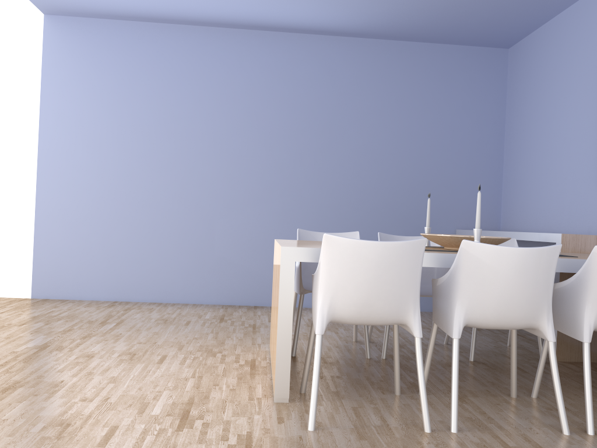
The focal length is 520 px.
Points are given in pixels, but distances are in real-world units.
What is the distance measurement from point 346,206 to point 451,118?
1.39 meters

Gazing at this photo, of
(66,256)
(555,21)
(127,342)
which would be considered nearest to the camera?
(127,342)

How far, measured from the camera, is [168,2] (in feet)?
14.7

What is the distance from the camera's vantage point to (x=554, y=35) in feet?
14.5

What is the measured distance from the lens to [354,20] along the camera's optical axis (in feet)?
15.5

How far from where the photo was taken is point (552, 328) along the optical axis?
2.25 m

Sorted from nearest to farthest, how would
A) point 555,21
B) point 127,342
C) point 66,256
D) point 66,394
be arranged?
point 66,394, point 127,342, point 555,21, point 66,256

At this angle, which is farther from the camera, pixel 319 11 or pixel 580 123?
pixel 319 11

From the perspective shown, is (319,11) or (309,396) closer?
(309,396)

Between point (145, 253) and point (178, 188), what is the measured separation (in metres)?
0.70

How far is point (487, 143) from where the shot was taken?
5.24m

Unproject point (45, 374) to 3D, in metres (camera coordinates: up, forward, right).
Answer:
(-0.77, 2.63, -1.29)

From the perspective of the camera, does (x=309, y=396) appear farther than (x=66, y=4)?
No

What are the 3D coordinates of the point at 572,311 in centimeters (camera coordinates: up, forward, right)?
(-40, 236, 125)

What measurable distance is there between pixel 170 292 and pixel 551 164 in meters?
3.63

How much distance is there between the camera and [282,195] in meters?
5.08

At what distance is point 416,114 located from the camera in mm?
5184

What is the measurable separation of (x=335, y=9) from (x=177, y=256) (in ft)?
8.82

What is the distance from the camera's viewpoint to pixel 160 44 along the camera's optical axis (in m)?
4.99

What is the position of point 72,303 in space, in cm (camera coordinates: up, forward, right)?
(-73, 473, -207)

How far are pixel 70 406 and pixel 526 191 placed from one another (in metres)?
4.15

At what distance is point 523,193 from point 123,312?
3761mm

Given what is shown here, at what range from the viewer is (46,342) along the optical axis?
10.7ft
